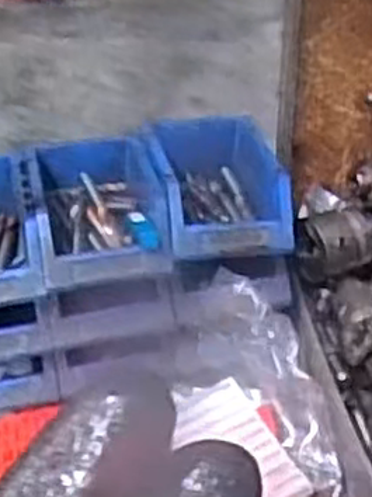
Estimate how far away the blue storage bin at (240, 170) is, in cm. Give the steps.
Endpoints: (160, 180), (290, 180)
Physical size ~ 11.5 cm
Size in pixels = 290 - 160 = 130 px
Focal length ~ 920 px
Depth = focal length * physical size / size in pixels = 920 * 11.5 / 130 = 81.4 cm
